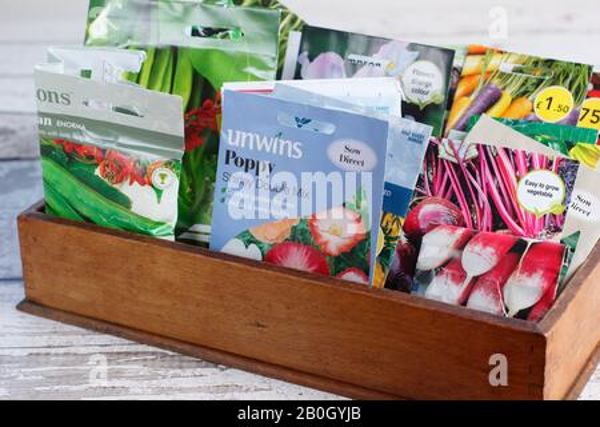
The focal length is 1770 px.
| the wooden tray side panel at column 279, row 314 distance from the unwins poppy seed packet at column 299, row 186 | 0.09 m |
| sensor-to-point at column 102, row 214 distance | 1.26 m |
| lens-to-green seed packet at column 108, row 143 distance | 1.25 m |
